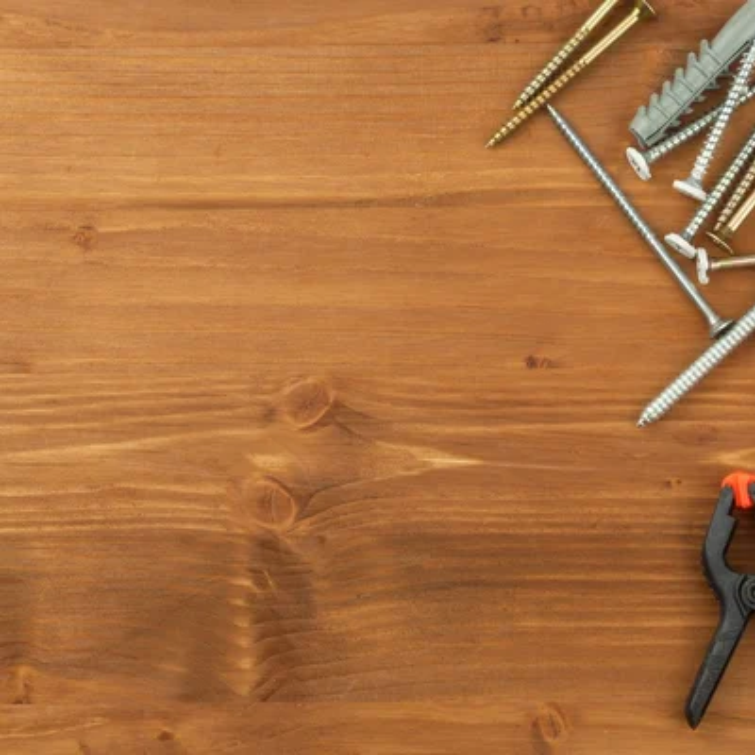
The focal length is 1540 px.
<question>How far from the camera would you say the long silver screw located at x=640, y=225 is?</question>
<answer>In camera coordinates, the long silver screw located at x=640, y=225 has a depth of 44.8 centimetres.</answer>
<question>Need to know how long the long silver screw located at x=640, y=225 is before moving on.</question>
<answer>From one end to the other, the long silver screw located at x=640, y=225 is roughly 8.1 centimetres.</answer>
